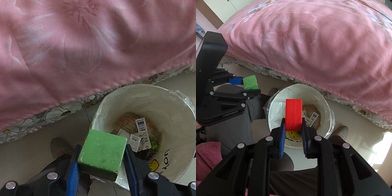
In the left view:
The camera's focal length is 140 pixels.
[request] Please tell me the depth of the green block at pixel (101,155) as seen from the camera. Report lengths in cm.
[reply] Roughly 10cm
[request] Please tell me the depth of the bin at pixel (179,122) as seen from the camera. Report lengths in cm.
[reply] Roughly 33cm
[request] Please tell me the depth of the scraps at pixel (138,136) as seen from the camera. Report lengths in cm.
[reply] Roughly 50cm
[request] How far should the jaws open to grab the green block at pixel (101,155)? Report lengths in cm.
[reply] Roughly 3cm
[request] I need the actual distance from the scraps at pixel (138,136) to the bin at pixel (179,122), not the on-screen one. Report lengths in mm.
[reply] Roughly 202mm
